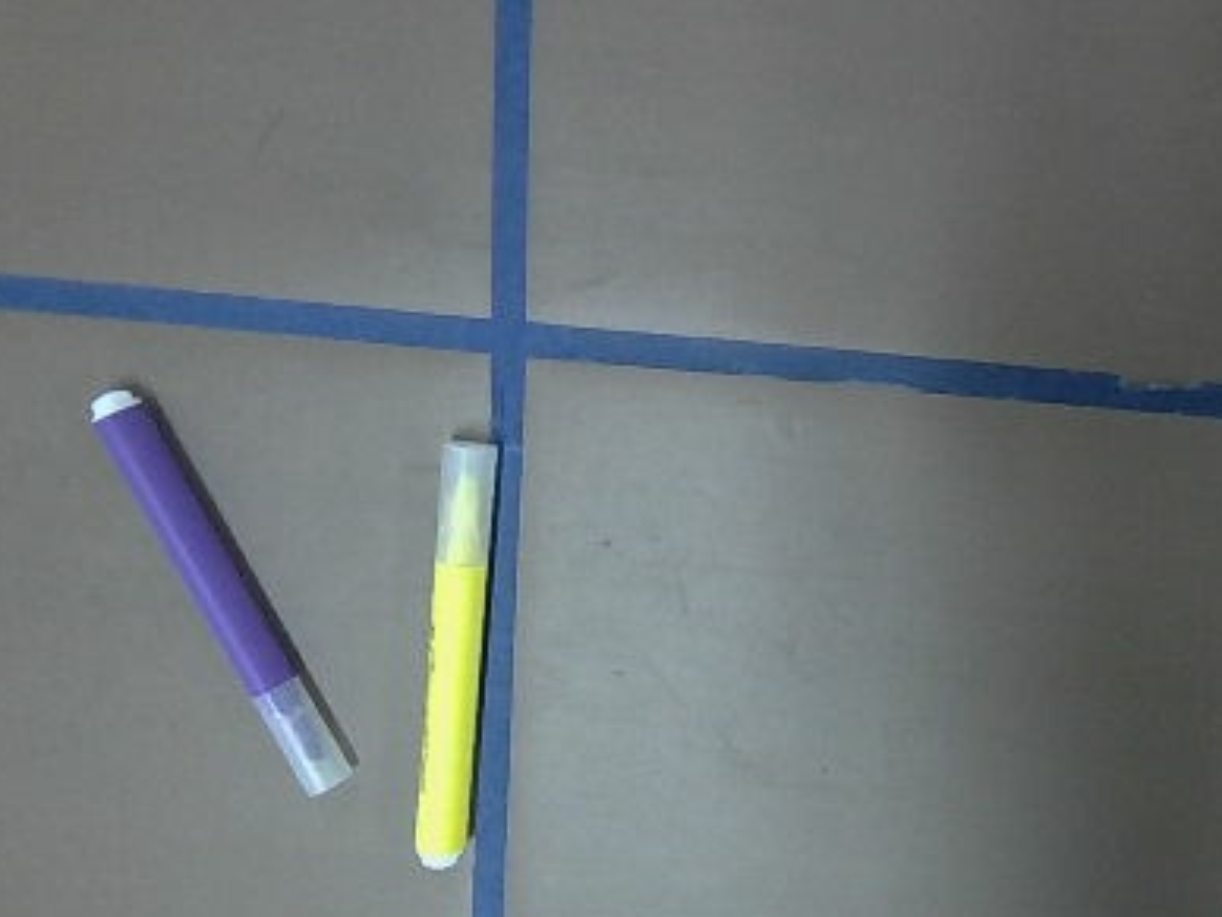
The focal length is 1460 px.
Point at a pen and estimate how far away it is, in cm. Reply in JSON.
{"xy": [127, 420], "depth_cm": 42.5}
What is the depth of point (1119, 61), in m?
0.398
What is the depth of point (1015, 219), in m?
0.409
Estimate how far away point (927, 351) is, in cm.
42.0
